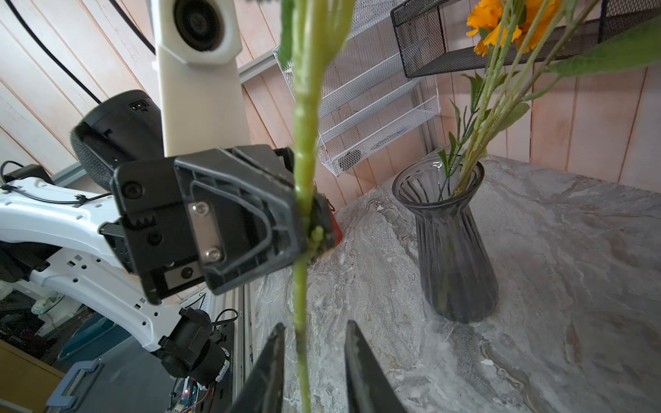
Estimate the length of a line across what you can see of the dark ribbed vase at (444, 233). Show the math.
Actual span ≈ 22.7 cm
Edge pixels: (435, 156), (455, 320)
Apparent span = √((455 - 435)² + (320 - 156)²) = 165 px
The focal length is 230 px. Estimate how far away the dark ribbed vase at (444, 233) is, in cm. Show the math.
Depth = focal length × actual span / apparent span = 230 × 22.7 / 165 = 31.6 cm
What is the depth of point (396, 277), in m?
0.452
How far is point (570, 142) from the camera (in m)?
0.446
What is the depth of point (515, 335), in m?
0.304
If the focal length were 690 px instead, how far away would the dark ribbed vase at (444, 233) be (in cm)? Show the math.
Depth = focal length × actual span / apparent span = 690 × 22.7 / 165 = 94.9 cm
